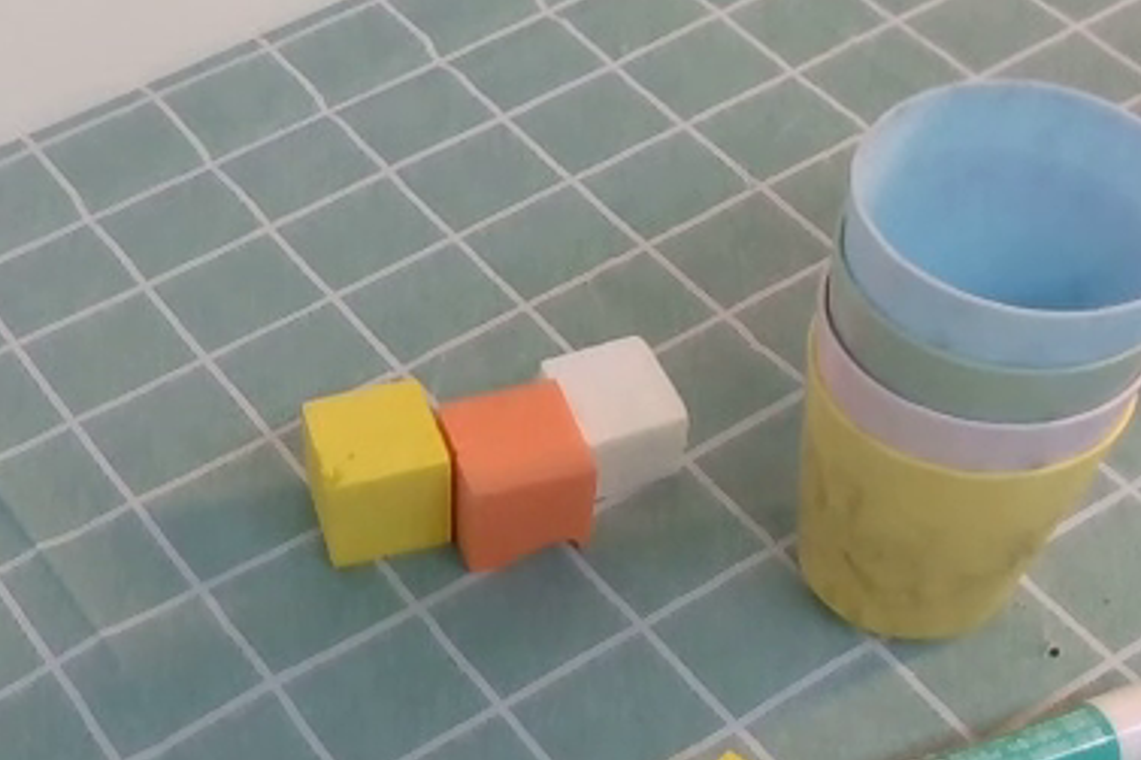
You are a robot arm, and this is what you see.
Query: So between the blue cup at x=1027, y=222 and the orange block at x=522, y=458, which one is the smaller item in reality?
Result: the orange block
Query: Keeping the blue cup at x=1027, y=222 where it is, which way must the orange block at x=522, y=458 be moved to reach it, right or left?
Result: right
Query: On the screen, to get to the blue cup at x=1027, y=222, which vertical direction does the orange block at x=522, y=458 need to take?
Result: up
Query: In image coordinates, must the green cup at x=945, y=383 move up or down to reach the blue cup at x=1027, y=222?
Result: up
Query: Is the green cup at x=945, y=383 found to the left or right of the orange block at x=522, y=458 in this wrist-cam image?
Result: right
